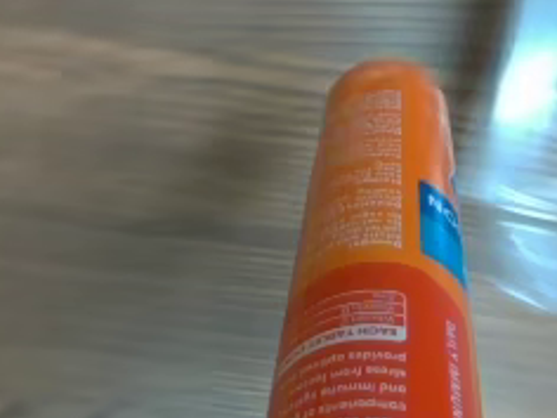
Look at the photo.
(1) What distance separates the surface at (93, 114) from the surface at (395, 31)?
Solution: Looks like 12.0 cm.
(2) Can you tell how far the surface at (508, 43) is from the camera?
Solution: Somewhere near 28.3 cm.
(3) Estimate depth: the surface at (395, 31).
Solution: Roughly 28.6 cm.
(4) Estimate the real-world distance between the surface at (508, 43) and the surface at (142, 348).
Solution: Just about 19.2 cm.
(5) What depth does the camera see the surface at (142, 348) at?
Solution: It's roughly 32.8 cm from the lens.
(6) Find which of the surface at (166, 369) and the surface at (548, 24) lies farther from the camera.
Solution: The surface at (166, 369) is farther.
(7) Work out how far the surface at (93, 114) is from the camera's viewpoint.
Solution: It's 30.5 cm away.
